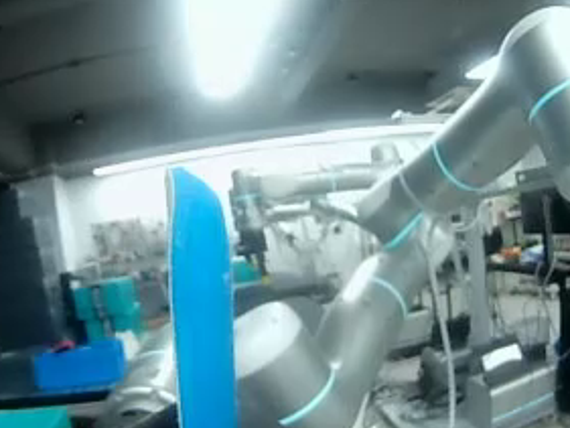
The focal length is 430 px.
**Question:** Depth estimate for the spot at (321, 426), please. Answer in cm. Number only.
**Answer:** 36.3

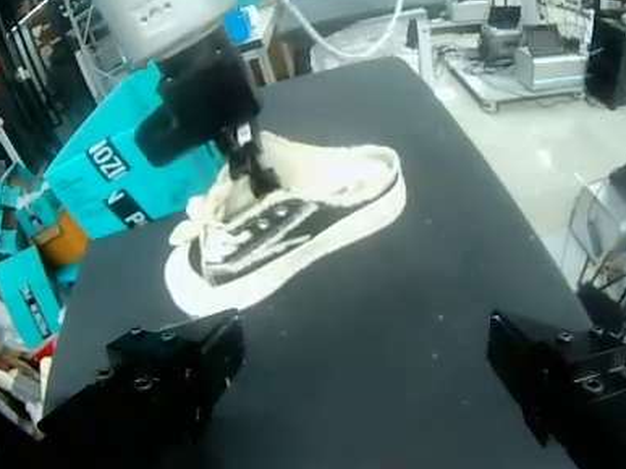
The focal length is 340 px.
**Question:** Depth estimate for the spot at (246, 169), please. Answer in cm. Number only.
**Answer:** 27.8

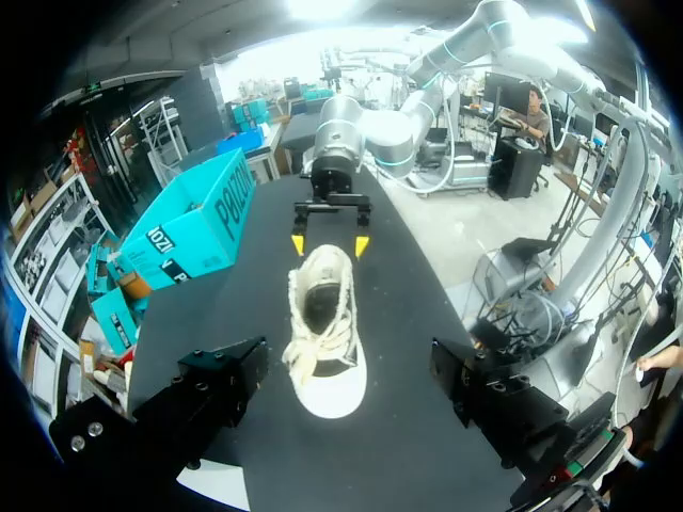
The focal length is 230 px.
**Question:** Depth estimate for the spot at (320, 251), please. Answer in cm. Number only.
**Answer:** 38.1

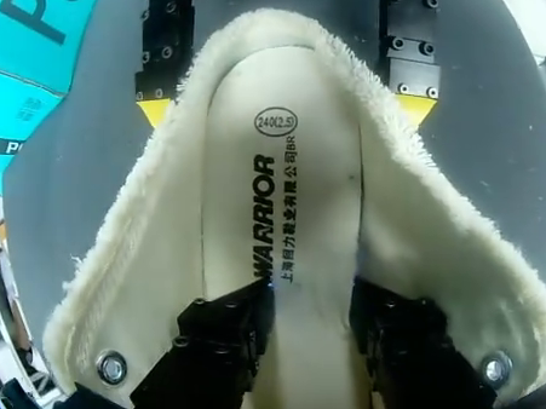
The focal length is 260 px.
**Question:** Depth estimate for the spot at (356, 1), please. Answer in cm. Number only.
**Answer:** 11.0

